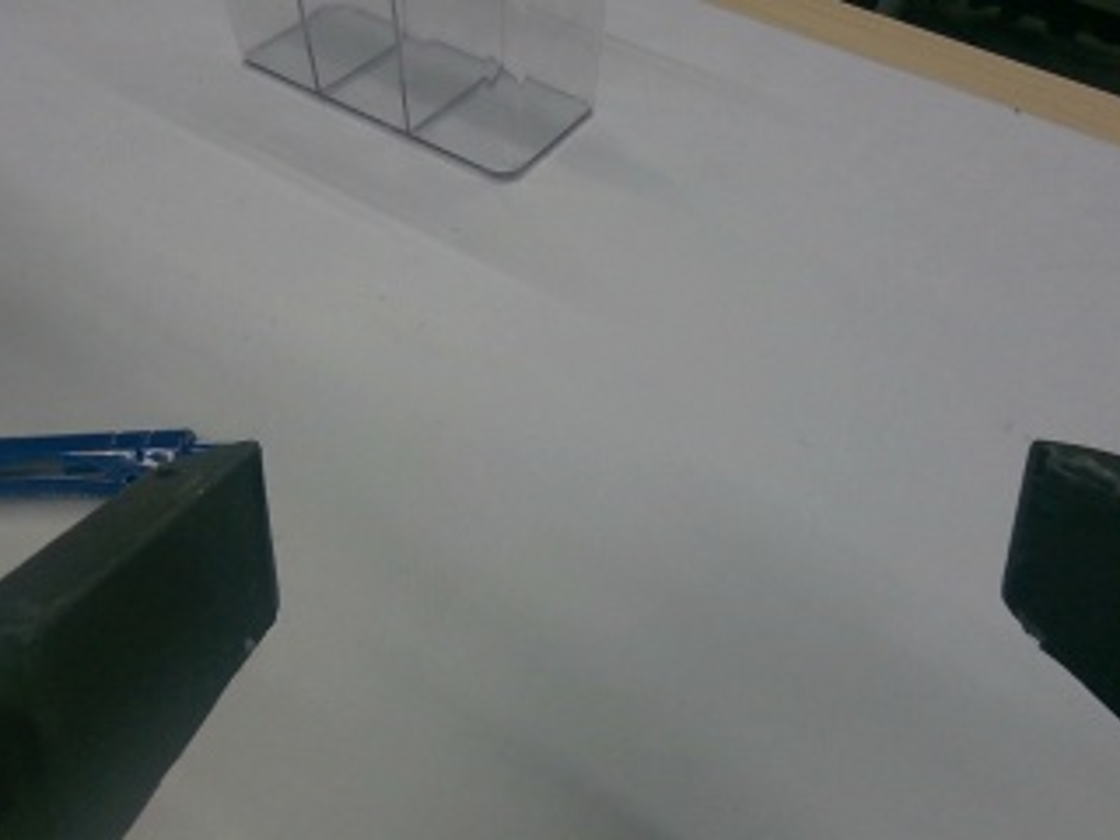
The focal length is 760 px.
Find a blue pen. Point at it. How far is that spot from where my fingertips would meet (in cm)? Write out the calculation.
Where the fingertips would meet: pixel (625, 463), depth ~ 11.2 cm
Blue pen: pixel (54, 463), depth ~ 16.7 cm
Ahead = object depth - fingertip depth = 16.7 - 11.2 = 5.5 cm
Right of the fingertips ~ -12.2 cm
Down from the fingertips ~ 0.3 cm
Straight-line distance = sqrt(ahead**2 + right**2 + down**2) = sqrt(5.5**2 + (-12.2)**2 + 0.3**2) = 13.4 cm
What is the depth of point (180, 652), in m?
0.069
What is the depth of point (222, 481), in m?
0.076
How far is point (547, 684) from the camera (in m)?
0.158
